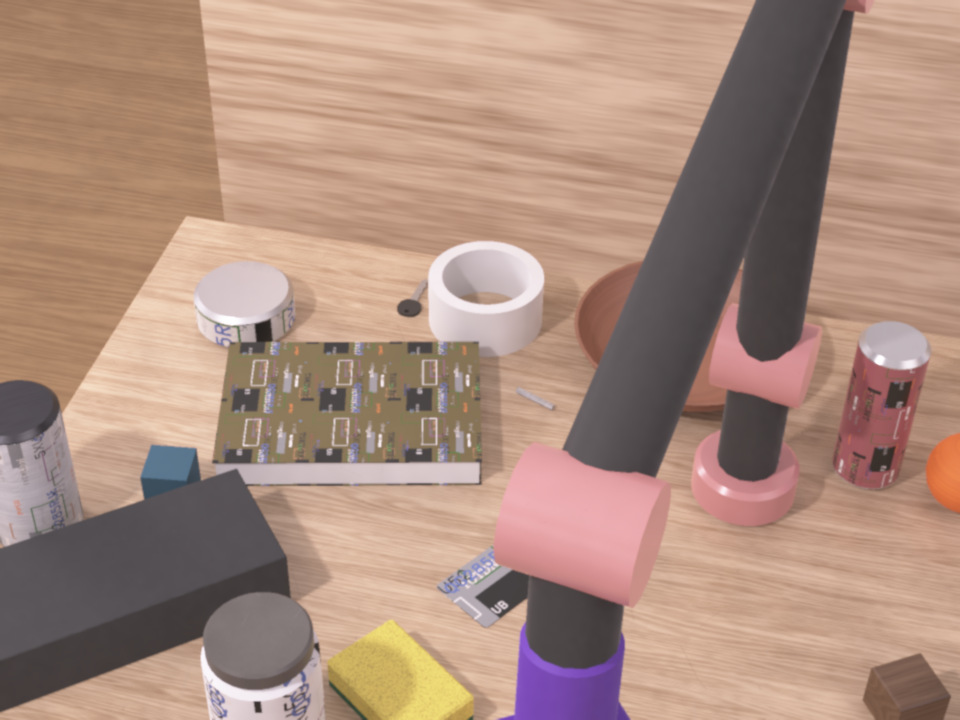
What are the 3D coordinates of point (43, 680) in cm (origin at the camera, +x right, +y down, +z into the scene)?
(-29.7, 21.8, 110.9)

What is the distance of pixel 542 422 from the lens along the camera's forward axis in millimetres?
1329

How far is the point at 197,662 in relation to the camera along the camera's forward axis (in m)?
1.14

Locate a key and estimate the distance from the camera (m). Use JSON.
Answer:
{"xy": [412, 302], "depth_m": 1.436}

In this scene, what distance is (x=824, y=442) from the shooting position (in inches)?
51.81

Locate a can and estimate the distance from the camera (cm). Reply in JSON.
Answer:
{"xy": [34, 464], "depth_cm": 115.5}

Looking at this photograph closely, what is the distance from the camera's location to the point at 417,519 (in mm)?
1247

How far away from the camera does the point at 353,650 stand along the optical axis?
1118 millimetres

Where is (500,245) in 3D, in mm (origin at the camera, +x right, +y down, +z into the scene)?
(18, -100, 1426)

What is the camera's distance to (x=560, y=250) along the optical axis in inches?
62.82

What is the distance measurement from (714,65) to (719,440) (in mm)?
367

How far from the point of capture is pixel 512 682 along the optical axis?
113.4 cm

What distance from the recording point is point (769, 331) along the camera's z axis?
1127 millimetres

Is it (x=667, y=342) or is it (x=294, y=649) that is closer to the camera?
(x=667, y=342)

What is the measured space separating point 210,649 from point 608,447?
1.158 feet

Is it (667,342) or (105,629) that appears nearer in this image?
(667,342)

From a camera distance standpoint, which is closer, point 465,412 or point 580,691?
point 580,691

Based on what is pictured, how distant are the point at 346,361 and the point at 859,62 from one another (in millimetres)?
504

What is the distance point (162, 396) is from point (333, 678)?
13.32 inches
